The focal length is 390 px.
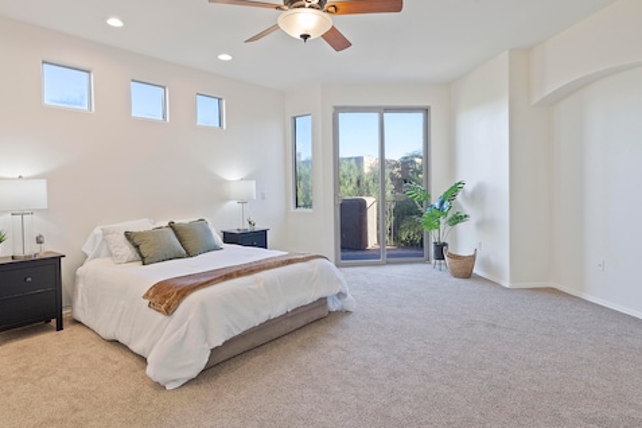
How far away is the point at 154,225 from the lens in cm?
442

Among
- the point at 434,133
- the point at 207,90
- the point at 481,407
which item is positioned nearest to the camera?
the point at 481,407

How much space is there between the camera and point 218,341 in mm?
2688

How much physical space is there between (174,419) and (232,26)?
3.31 meters

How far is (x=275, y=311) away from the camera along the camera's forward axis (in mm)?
3203

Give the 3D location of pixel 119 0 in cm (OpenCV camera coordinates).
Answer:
(-169, -179, 311)

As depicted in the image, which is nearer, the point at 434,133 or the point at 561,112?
the point at 561,112

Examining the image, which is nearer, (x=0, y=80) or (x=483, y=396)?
(x=483, y=396)

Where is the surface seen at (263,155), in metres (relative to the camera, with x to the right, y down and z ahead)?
(-0.92, -0.94, 6.09)

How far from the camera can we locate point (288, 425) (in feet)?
7.09

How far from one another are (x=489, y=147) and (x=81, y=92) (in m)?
4.94

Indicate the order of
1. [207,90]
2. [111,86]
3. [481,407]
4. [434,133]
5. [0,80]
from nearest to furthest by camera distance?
1. [481,407]
2. [0,80]
3. [111,86]
4. [207,90]
5. [434,133]

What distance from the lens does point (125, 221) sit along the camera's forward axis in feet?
14.4

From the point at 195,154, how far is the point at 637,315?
5141 mm

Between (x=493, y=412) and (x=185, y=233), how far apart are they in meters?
3.24

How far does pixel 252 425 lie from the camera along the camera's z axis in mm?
2156

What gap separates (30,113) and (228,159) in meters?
2.43

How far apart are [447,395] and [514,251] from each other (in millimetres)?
2921

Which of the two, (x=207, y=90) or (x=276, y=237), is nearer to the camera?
(x=207, y=90)

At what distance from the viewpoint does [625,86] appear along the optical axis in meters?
3.78

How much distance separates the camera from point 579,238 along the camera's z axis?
14.6ft

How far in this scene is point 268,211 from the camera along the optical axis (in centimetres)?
622

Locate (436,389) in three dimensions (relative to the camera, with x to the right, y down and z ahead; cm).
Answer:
(72, 109, 252)
